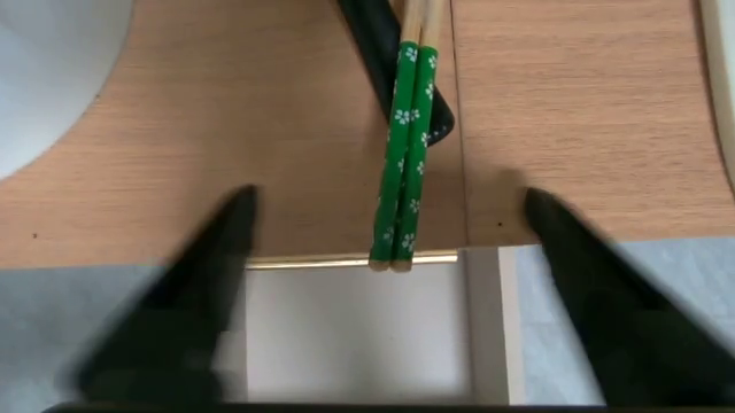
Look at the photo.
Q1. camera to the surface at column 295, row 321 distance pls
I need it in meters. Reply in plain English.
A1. Depth: 0.529 meters.

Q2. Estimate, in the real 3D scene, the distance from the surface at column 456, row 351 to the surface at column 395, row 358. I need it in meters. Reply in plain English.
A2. Close to 0.085 meters.

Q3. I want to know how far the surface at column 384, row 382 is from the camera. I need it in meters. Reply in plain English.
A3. The surface at column 384, row 382 sits about 0.523 meters away.

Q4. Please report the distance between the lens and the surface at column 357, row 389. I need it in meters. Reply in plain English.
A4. About 0.522 meters.

